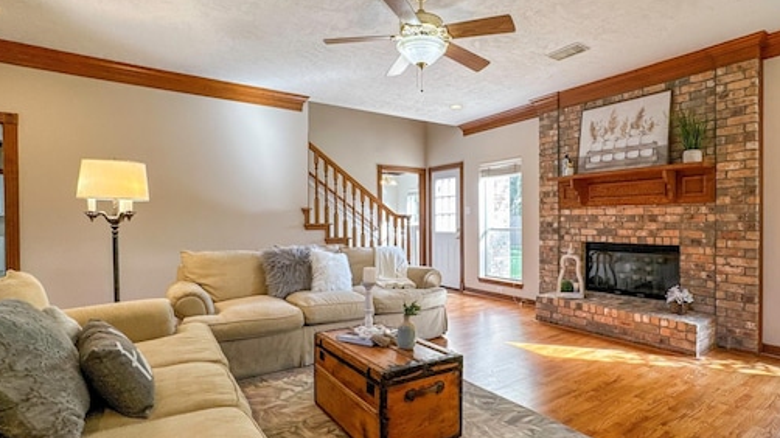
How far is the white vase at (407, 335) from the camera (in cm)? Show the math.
Endpoints: (409, 316), (404, 350)
True size ≈ 18.8 cm
Size in the image = √((409 - 404)² + (350 - 316)²) = 34 px
Focal length ≈ 430 px
Depth = focal length · true size / size in the image = 430 · 18.8 / 34 = 237.8 cm
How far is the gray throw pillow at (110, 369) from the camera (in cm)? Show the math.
Endpoints: (84, 325), (147, 415)
True size ≈ 38.8 cm
Size in the image = √((147 - 84)² + (415 - 325)²) = 110 px
Depth = focal length · true size / size in the image = 430 · 38.8 / 110 = 151.7 cm
